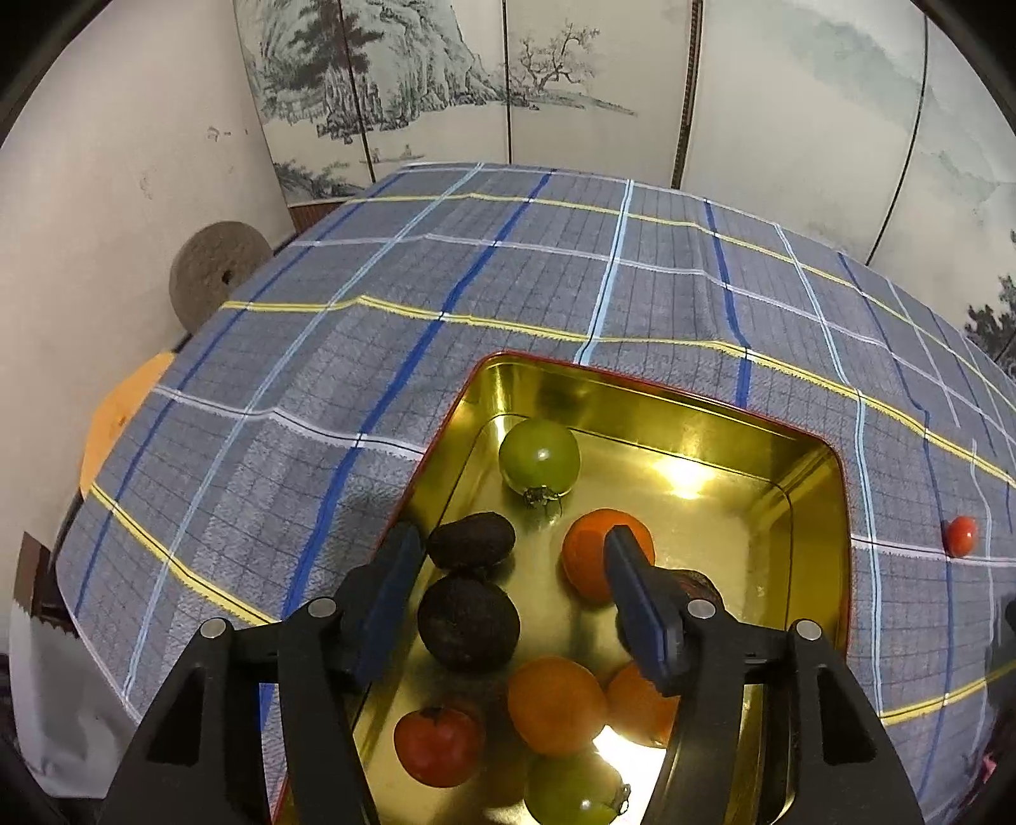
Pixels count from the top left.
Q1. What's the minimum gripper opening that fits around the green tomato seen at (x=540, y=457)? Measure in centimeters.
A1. 3.6 cm

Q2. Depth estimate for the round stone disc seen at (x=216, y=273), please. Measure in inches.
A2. 40.8 in

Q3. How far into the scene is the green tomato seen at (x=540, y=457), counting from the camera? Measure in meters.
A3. 0.159 m

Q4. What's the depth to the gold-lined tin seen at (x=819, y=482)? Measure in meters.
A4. 0.143 m

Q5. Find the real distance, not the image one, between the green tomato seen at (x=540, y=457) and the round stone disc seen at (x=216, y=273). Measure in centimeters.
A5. 150.5 cm

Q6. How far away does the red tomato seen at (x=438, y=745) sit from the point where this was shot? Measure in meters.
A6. 0.099 m

